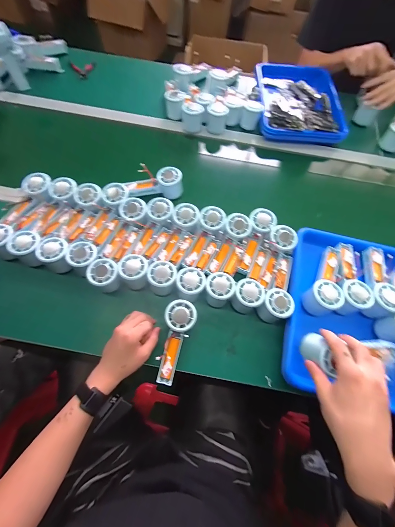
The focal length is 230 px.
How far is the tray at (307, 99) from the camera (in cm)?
74.3
